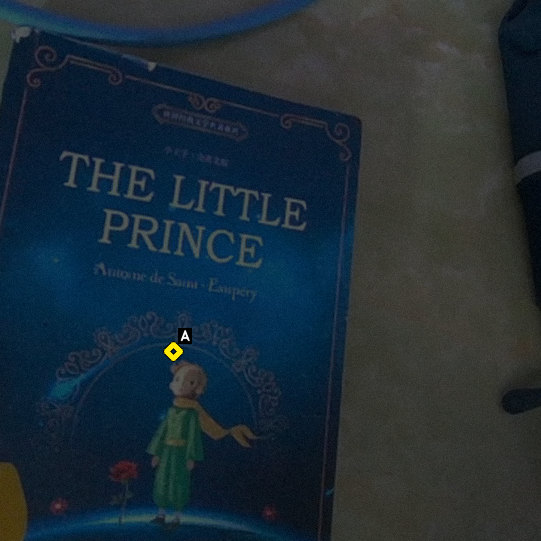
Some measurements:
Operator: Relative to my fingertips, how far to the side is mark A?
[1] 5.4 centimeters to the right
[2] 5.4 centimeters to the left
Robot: 2
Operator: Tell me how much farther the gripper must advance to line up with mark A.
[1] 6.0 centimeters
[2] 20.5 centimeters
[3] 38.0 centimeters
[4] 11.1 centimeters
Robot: 4
